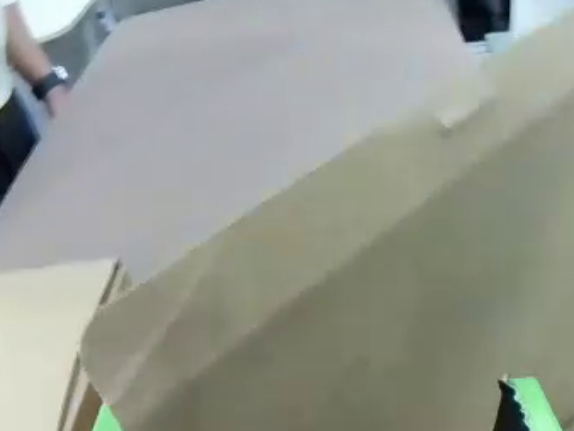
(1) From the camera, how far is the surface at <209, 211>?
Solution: approximately 0.615 meters
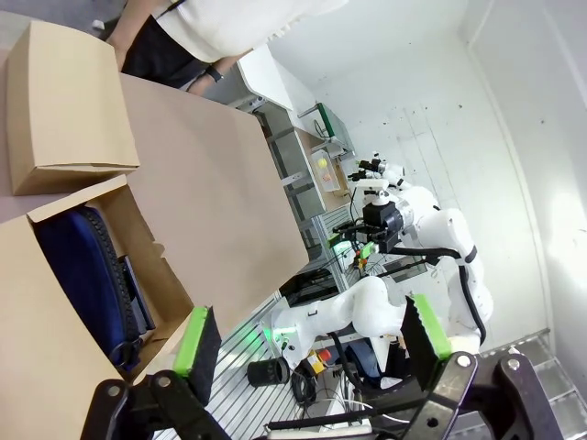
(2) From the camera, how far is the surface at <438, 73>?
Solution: approximately 2.929 meters
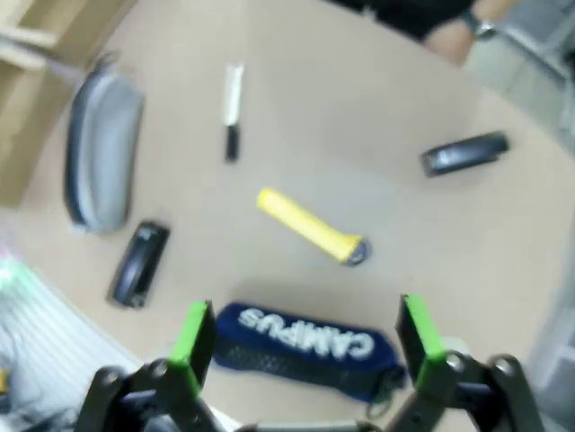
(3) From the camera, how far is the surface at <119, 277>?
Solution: approximately 0.366 meters
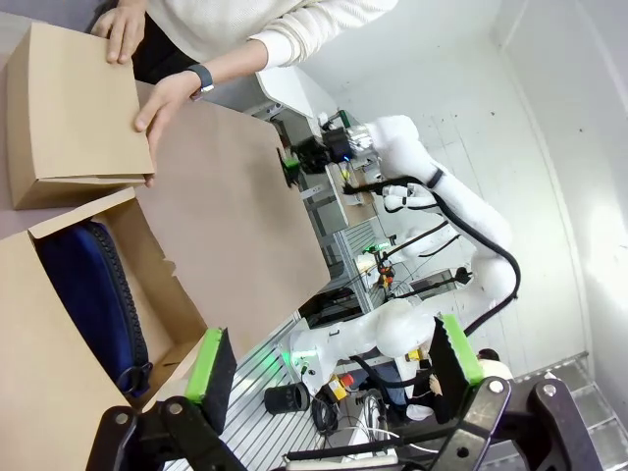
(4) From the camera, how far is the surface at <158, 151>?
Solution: approximately 0.626 meters
